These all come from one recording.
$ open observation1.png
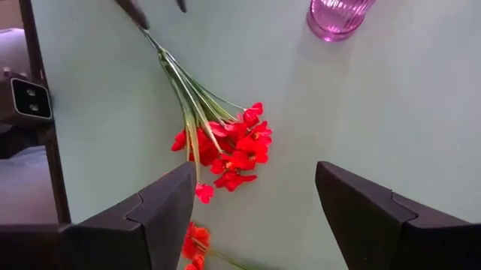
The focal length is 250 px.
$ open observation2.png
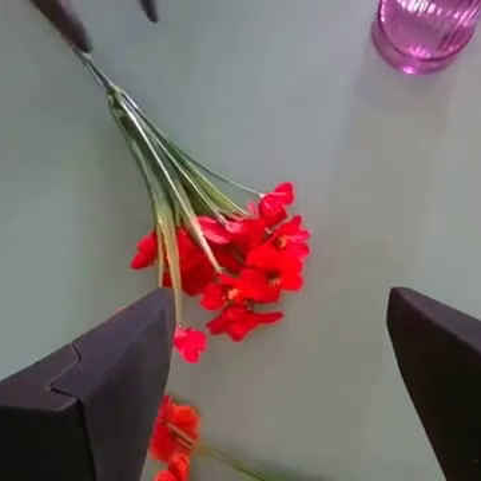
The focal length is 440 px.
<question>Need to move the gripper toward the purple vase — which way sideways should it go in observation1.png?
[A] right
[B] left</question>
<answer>A</answer>
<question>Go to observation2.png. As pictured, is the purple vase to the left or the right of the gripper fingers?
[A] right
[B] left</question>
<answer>A</answer>
